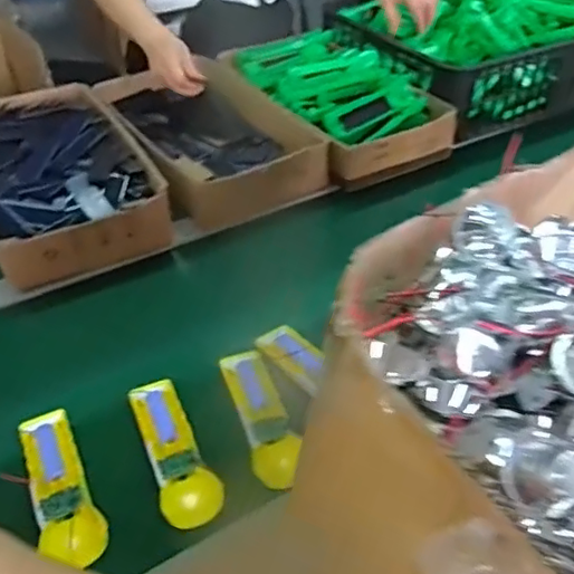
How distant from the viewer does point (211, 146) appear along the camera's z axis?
1102 mm

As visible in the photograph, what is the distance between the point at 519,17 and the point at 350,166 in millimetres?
433

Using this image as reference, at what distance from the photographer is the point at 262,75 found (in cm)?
106.7

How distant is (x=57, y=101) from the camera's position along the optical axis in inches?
40.59

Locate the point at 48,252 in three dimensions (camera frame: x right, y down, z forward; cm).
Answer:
(-28.4, -4.1, 76.9)

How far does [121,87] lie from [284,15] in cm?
35.7

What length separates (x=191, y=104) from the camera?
1.126 metres

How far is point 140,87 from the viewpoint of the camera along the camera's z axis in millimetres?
1137

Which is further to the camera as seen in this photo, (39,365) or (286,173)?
(286,173)

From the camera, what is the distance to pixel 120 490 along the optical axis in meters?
0.571

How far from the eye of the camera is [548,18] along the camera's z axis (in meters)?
1.130

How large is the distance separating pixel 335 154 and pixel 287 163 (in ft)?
0.241

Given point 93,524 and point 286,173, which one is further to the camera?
point 286,173

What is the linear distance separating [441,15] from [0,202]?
846 millimetres

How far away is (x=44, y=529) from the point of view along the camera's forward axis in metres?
0.541

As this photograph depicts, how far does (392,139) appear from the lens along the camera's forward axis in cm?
93.1

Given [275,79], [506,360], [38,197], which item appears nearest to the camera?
[506,360]

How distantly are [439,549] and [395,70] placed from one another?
94.0 centimetres

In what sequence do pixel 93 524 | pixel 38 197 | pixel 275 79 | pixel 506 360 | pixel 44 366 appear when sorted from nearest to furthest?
pixel 506 360, pixel 93 524, pixel 44 366, pixel 38 197, pixel 275 79

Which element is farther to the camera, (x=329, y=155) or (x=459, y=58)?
(x=459, y=58)

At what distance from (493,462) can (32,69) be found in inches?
63.69

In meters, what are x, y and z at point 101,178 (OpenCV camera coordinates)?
(-0.244, -0.143, 0.845)

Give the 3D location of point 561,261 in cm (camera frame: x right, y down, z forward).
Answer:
(18.0, -1.7, 42.4)
